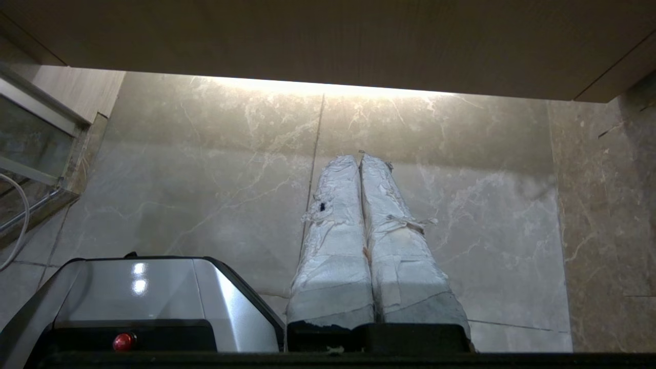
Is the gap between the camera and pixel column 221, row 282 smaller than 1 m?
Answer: Yes.
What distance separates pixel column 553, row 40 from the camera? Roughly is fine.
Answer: About 0.46 m.
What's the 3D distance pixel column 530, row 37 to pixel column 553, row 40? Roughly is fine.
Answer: About 0.03 m.
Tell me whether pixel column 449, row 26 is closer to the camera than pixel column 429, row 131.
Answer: Yes.
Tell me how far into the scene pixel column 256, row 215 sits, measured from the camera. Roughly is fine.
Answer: About 0.73 m.
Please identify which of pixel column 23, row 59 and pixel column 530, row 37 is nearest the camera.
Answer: Pixel column 530, row 37.
